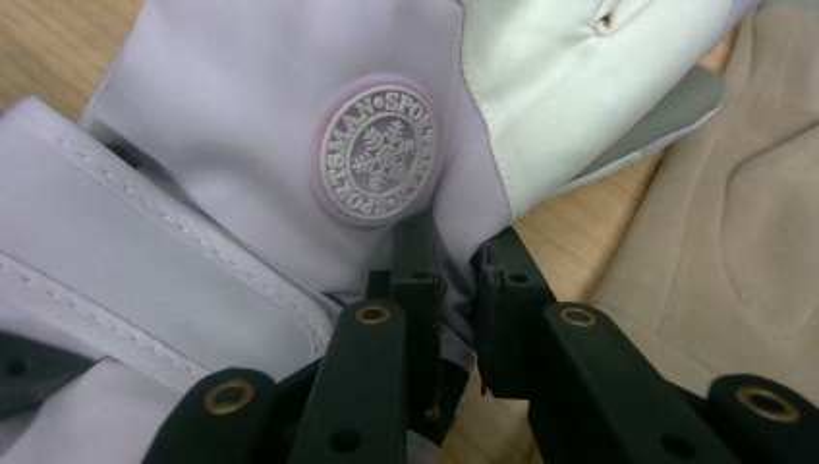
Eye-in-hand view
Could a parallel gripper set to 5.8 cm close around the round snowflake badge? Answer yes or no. yes
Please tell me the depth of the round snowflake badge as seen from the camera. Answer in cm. 9.2
